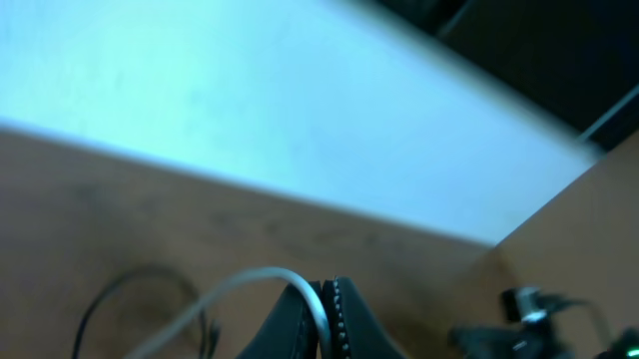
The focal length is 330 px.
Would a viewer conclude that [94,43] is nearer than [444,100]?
Yes

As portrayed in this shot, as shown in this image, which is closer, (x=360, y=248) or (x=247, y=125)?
(x=247, y=125)

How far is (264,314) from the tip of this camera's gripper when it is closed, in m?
0.409

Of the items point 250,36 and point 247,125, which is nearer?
point 250,36

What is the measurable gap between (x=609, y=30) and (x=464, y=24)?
0.361 meters

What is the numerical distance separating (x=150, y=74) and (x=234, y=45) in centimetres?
12.9

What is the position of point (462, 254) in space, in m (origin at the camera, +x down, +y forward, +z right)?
(0.208, 0.896, 0.390)

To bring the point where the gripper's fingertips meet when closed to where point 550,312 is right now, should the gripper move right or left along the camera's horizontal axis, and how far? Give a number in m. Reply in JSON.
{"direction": "right", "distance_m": 0.280}

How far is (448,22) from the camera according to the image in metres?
0.617

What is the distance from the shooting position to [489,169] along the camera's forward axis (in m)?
0.776

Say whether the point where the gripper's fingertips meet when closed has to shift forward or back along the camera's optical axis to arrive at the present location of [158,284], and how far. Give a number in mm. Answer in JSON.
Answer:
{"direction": "forward", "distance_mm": 322}

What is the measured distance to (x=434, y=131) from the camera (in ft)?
2.156

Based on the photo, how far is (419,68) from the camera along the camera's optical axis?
1.824ft

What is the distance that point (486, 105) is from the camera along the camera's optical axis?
2.104 ft

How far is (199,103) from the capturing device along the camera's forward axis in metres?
0.514

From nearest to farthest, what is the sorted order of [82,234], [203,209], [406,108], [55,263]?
[55,263]
[82,234]
[203,209]
[406,108]

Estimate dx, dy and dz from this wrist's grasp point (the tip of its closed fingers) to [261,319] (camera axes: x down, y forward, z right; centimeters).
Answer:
(16.3, 36.0, -8.5)

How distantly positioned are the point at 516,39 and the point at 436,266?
532mm

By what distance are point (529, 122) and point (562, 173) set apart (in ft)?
0.860

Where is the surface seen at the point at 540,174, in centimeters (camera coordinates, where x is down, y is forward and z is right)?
(-1.6, 83.3, 56.6)

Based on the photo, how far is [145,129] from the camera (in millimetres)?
523

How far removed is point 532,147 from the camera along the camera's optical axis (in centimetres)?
75.8

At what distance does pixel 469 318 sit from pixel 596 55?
0.666 metres

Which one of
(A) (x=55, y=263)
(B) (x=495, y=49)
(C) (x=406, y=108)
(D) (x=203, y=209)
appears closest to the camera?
(A) (x=55, y=263)

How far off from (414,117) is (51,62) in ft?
1.893

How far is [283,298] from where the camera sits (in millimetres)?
78

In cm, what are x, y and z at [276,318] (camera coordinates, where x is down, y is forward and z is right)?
(2.9, 6.8, -1.0)
